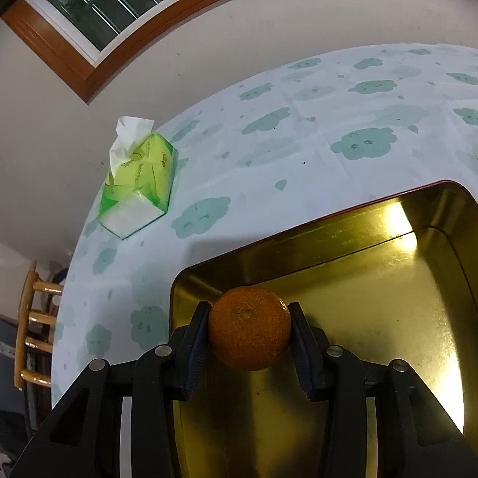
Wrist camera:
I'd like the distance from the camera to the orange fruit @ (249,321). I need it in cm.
9.1
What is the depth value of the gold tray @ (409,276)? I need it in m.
0.111
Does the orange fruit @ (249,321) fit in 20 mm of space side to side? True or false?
False.
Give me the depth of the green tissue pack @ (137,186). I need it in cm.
22.8
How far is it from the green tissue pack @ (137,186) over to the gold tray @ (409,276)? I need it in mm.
267
